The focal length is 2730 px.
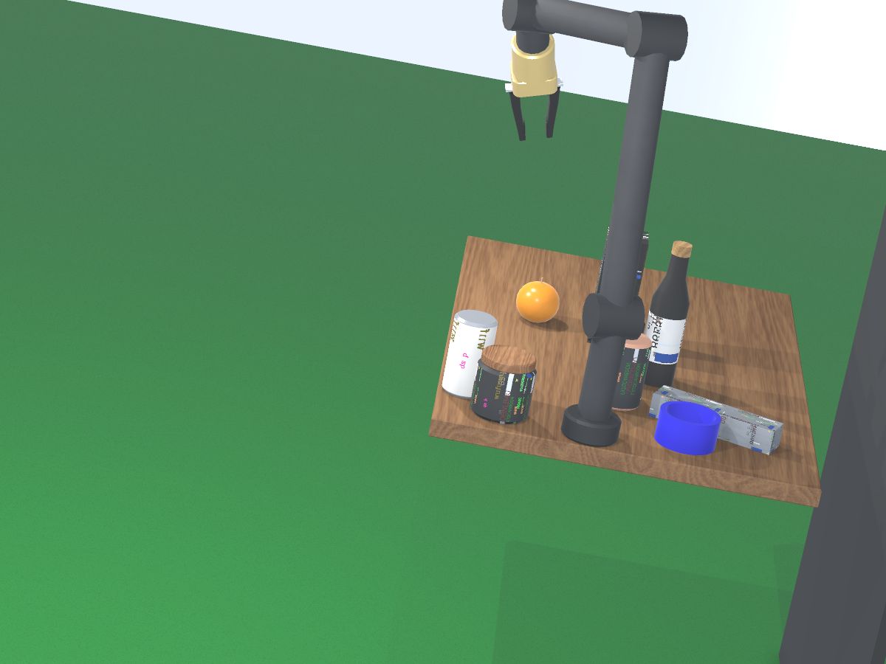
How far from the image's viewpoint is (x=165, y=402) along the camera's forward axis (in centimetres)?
574.4

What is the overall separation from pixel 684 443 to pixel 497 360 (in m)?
0.307

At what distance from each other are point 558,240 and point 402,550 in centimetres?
213.5

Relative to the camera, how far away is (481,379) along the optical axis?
4.033 m

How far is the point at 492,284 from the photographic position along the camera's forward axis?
463.2 cm

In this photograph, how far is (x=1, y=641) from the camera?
4636 mm

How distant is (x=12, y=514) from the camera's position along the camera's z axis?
5.108m

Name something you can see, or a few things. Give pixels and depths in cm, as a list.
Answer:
- can (466, 350): 408.3 cm

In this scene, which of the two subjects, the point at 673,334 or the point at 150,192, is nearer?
the point at 673,334

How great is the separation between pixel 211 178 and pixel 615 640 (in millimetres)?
2577

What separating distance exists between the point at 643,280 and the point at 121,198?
97.41 inches

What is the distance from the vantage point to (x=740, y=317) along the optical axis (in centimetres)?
469.1

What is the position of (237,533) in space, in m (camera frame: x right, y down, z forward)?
(-0.392, 0.384, 5.200)

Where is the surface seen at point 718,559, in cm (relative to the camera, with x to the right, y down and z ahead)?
(55.2, 45.7, 546.8)

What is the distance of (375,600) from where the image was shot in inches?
197.92

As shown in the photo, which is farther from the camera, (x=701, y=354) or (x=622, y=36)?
(x=701, y=354)

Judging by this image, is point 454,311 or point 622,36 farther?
point 454,311

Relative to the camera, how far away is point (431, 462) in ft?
18.656
